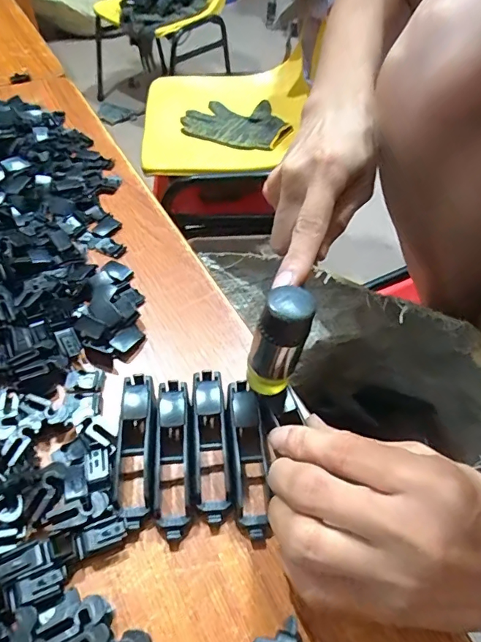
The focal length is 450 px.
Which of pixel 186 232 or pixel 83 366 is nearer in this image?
pixel 83 366

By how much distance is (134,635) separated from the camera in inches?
6.79

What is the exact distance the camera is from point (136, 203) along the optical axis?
1.162 feet

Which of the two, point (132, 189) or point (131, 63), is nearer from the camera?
point (132, 189)

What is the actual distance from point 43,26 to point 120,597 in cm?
248.8

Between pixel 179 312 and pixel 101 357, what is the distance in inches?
2.27

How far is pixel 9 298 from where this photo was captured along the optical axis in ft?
0.857

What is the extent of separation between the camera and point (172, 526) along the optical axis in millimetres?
198

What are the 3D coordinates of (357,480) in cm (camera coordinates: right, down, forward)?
(4.5, 6.2, 17.3)

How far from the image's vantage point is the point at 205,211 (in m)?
0.804

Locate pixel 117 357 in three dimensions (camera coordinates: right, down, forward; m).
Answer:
(-0.071, 0.021, 0.259)

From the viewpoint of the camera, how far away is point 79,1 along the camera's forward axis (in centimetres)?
232.2

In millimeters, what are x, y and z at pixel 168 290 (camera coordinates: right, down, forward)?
(-47, -20, 295)

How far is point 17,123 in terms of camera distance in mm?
390

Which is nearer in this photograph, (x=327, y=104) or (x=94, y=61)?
(x=327, y=104)

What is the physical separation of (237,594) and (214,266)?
26.7 centimetres

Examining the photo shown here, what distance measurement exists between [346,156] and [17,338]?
0.210 meters

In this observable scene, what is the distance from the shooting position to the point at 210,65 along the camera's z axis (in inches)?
67.68

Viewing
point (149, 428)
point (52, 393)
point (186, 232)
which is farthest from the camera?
point (186, 232)

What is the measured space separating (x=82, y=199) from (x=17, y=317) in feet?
0.419

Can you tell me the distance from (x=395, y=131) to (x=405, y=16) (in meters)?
0.165

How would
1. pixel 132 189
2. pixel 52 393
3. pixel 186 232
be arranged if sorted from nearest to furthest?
1. pixel 52 393
2. pixel 132 189
3. pixel 186 232

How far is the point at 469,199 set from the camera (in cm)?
26.1
